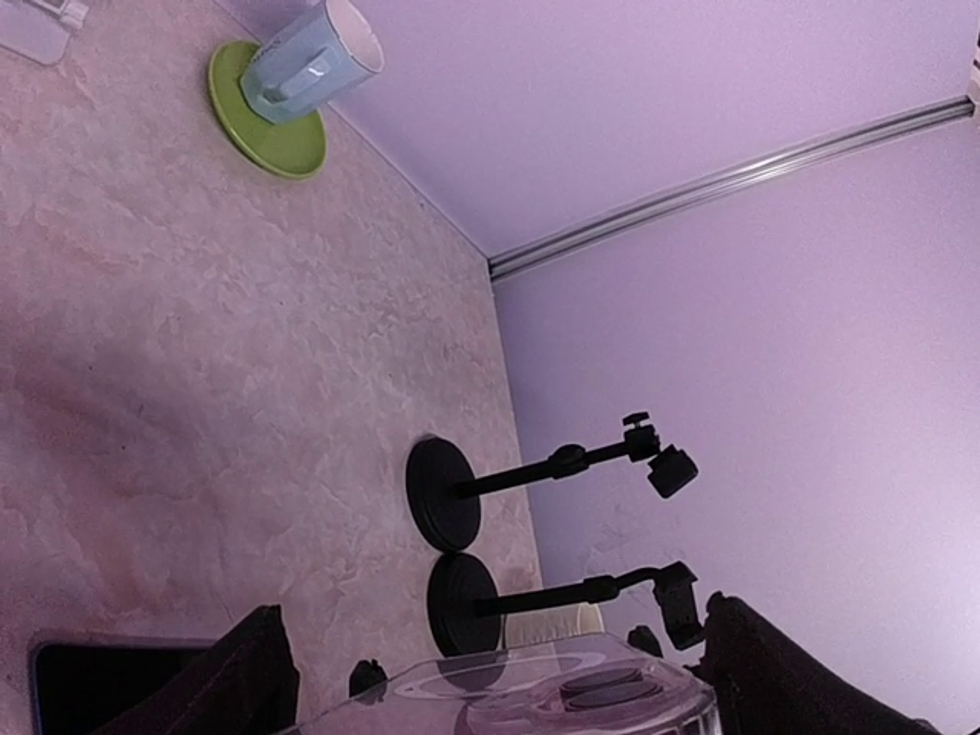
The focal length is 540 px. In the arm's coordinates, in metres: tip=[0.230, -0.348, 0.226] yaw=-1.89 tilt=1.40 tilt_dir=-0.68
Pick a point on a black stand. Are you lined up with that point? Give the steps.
Black stand: pixel (447, 490)
Where the gripper would land if lowered straight down: (60, 631)
Gap right in the image ≈ 0.294 m
Gap up in the image ≈ 0.219 m
Image right, in the arm's axes = (cos(yaw), sin(yaw)) = (cos(-1.89), sin(-1.89)) = (-0.314, -0.949)
Image up, in the arm's axes = (-sin(yaw), cos(yaw)) = (0.949, -0.314)
Move = gap right × image right + gap up × image up = 0.294 × (-0.314, -0.949) + 0.219 × (0.949, -0.314) = (0.116, -0.348) m
Goal = tip + move = (0.230, -0.348) + (0.116, -0.348) = (0.346, -0.696) m
Distance to move = √(0.116² + (-0.348)²) = 0.367 m
Lined up (within 0.02 m)? 0.367 ≥ 0.02, so no
